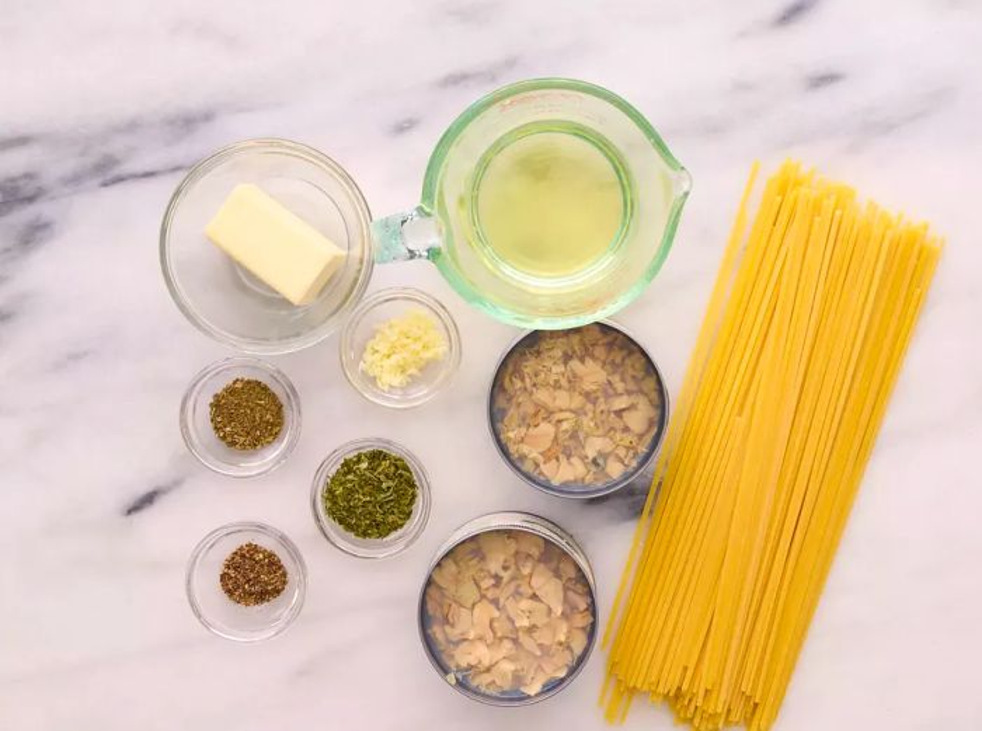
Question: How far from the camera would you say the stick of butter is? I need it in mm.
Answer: 667

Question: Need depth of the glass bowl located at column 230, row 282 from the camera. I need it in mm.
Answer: 693

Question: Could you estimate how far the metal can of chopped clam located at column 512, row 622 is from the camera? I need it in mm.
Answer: 692

